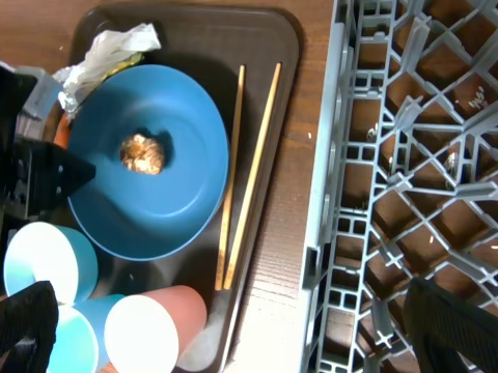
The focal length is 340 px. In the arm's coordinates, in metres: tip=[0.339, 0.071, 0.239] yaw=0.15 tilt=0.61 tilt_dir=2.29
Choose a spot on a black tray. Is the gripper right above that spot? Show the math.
Black tray: at (214, 37)
Going straight down, the gripper lands at: (309, 250)
Gap right in the image ≈ -0.116 m
Gap up in the image ≈ 0.220 m
Image right, in the arm's axes = (cos(yaw), sin(yaw)) = (cos(0.15), sin(0.15)) = (0.989, 0.149)
Image up, in the arm's axes = (-sin(yaw), cos(yaw)) = (-0.149, 0.989)
Move = gap right × image right + gap up × image up = -0.116 × (0.989, 0.149) + 0.220 × (-0.149, 0.989) = (-0.148, 0.200) m
Target = tip + move = (0.339, 0.071) + (-0.148, 0.200) = (0.191, 0.271) m
Distance to move = √((-0.148)² + 0.200²) = 0.249 m
Lined up (within 0.02 m)? 0.249 ≥ 0.02, so no
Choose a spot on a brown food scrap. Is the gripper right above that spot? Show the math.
Brown food scrap: at (143, 155)
Going straight down, the gripper lands at: (309, 250)
Gap right in the image ≈ -0.188 m
Gap up in the image ≈ 0.085 m
Image right, in the arm's axes = (cos(yaw), sin(yaw)) = (cos(0.15), sin(0.15)) = (0.989, 0.149)
Image up, in the arm's axes = (-sin(yaw), cos(yaw)) = (-0.149, 0.989)
Move = gap right × image right + gap up × image up = -0.188 × (0.989, 0.149) + 0.085 × (-0.149, 0.989) = (-0.199, 0.056) m
Target = tip + move = (0.339, 0.071) + (-0.199, 0.056) = (0.140, 0.127) m
Distance to move = √((-0.199)² + 0.056²) = 0.207 m
Lined up (within 0.02 m)? 0.207 ≥ 0.02, so no
